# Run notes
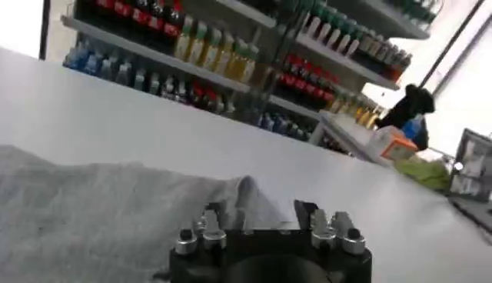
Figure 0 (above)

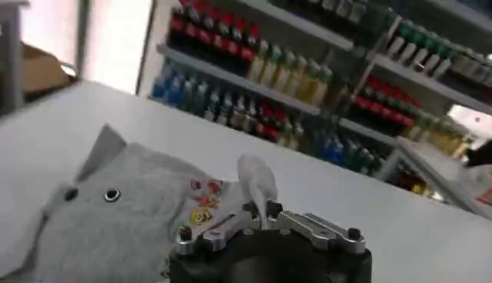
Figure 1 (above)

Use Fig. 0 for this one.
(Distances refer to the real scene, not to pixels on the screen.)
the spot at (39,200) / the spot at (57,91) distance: 25cm
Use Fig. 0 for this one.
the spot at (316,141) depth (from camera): 143cm
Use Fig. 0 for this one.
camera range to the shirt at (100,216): 24cm
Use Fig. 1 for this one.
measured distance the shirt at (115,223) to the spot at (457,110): 219cm
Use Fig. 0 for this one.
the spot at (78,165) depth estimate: 29cm
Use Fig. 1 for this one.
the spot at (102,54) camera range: 182cm
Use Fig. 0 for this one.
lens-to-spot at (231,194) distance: 35cm
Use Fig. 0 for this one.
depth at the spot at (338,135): 126cm
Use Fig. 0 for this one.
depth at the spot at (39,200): 23cm
